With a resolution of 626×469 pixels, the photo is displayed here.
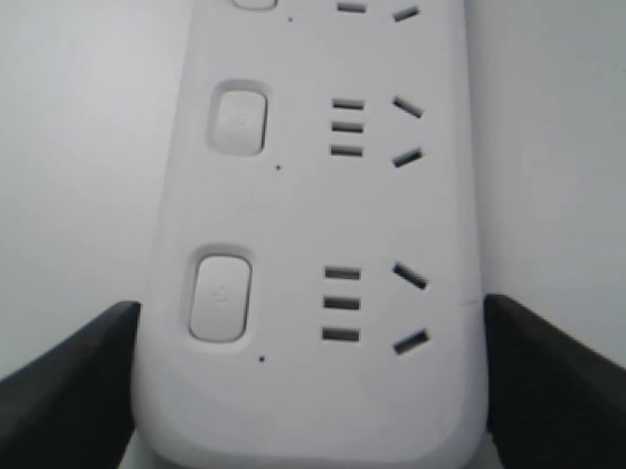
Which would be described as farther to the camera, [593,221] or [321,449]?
[593,221]

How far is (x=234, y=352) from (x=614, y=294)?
111mm

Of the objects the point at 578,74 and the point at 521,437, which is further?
the point at 578,74

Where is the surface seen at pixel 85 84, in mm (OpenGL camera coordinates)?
(-70, 46, -167)

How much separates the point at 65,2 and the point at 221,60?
0.085 m

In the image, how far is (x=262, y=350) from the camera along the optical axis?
0.342ft

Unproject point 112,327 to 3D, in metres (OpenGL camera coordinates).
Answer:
(-0.037, -0.017, -0.103)

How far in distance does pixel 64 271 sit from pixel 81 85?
2.31 inches

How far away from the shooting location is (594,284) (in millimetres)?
156

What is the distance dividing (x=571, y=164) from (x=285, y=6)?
3.87 inches

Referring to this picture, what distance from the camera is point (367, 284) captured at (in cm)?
11.0

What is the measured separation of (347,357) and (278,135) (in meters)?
0.050

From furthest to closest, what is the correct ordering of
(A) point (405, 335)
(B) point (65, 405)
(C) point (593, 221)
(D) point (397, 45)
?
(C) point (593, 221), (D) point (397, 45), (A) point (405, 335), (B) point (65, 405)

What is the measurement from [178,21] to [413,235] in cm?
11.4

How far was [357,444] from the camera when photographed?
0.328 feet

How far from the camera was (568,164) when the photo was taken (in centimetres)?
16.8

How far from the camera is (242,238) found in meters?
0.111

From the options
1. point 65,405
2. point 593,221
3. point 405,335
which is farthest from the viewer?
point 593,221

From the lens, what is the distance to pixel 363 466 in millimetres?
100

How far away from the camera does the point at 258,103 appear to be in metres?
0.123

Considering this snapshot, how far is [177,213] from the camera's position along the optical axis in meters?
0.113

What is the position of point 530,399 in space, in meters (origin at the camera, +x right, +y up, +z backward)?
(0.039, -0.030, -0.102)

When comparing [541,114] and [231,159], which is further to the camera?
[541,114]
